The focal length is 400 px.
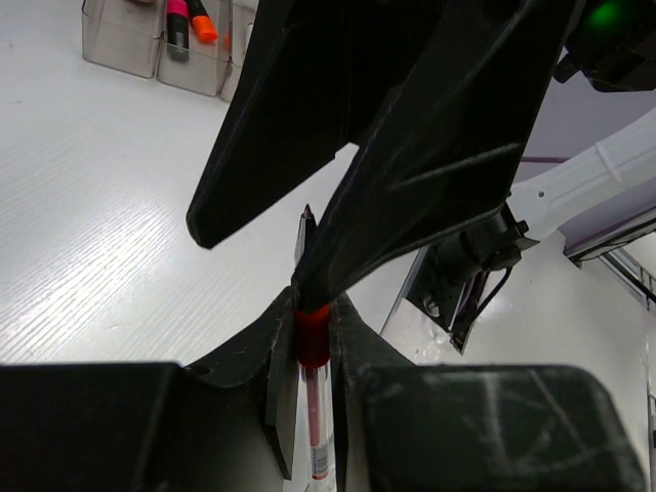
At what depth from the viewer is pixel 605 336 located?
72.3 cm

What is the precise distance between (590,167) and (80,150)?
522 millimetres

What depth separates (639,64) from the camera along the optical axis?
0.186 meters

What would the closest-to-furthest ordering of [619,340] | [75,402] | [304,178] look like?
[75,402], [304,178], [619,340]

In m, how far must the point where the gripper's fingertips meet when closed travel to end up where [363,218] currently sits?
0.062

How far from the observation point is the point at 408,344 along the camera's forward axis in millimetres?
494

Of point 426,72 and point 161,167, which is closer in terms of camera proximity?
point 426,72

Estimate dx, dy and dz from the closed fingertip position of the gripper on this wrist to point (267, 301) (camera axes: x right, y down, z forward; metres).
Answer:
(-0.063, 0.037, 0.280)

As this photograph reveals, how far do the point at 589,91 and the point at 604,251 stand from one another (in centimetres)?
31.6

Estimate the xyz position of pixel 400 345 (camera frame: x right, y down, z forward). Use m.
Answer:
(0.084, 0.115, 0.488)

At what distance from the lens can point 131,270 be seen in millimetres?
375

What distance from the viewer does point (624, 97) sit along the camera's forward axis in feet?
1.964

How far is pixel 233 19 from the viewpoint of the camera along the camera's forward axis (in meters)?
0.608

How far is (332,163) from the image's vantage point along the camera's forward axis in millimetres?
577

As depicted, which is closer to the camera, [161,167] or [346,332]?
[346,332]

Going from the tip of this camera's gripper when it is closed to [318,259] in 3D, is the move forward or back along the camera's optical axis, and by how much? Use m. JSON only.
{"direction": "back", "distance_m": 0.054}

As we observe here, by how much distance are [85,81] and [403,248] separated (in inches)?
18.77

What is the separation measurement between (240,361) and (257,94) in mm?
69

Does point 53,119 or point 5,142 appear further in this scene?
point 53,119

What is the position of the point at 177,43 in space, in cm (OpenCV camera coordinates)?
(-19.9, -27.0, 51.6)

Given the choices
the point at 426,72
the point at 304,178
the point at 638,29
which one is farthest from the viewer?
the point at 638,29

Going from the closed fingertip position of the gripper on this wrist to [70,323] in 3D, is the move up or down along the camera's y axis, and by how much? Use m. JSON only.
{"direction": "down", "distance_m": 0.044}

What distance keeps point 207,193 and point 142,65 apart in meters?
0.458

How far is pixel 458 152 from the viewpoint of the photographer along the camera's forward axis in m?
0.113

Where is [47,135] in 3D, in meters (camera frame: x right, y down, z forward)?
(-0.281, -0.115, 0.394)

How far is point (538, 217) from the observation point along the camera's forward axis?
0.444 metres

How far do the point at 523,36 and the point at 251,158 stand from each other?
0.246ft
